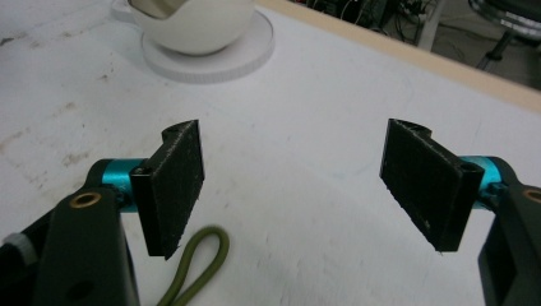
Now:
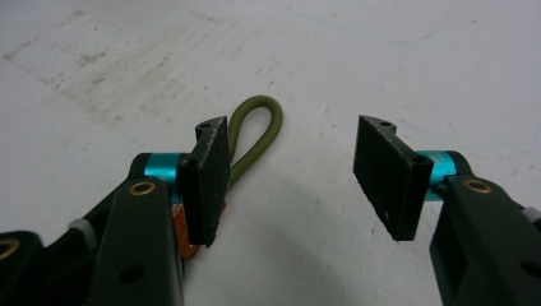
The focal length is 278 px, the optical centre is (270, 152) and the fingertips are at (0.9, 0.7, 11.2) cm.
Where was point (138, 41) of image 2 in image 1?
[119, 144]
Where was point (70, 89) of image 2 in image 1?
[52, 191]
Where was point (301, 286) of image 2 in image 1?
out of view
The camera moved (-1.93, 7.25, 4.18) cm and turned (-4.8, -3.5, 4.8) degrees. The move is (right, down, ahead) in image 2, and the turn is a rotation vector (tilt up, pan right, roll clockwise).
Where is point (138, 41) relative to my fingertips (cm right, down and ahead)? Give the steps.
In image 1: (119, 144)
Lens distortion: small
With the camera's turn undone = (119, 144) rotated by (4.8, 3.5, -4.8) degrees = (139, 133)
Disparity in y = 133 - 41 = 92 px
Pixels from centre = 133 - 152 = -19 px
Depth = (focal length · move down - pixels from centre · move ahead) / disparity = (278 · 7.25 - (-19) · 4.18) / 92 = (2015.5 - (-79.42)) / 92 = 2094.92 / 92 = 22.8 cm
Right of the camera = (x - centre x) · depth / focal length = (138 - 270) · 22.8 / 278 = -10.8 cm
Down from the camera = (y - centre y) · depth / focal length = (41 - 152) · 22.8 / 278 = -9.1 cm
From the fingertips = (right, down, depth) - fingertips = (-10.8, -9.1, 22.8) - (0.9, 0.7, 11.2) = (-11.7, -9.8, 11.6) cm
Between the fingers? no
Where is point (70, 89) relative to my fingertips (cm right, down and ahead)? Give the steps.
In image 1: (52, 191)
Lens distortion: small
With the camera's turn undone = (52, 191) rotated by (4.8, 3.5, -4.8) degrees = (83, 183)
Disparity in y = 183 - 89 = 94 px
Pixels from centre = 183 - 152 = 31 px
Depth = (focal length · move down - pixels from centre · move ahead) / disparity = (278 · 7.25 - 31 · 4.18) / 94 = (2015.5 - 129.58) / 94 = 1885.92 / 94 = 20.1 cm
Right of the camera = (x - centre x) · depth / focal length = (70 - 270) · 20.1 / 278 = -14.5 cm
Down from the camera = (y - centre y) · depth / focal length = (89 - 152) · 20.1 / 278 = -4.6 cm
From the fingertips = (right, down, depth) - fingertips = (-14.5, -4.6, 20.1) - (0.9, 0.7, 11.2) = (-15.4, -5.3, 8.9) cm
Between the fingers? no
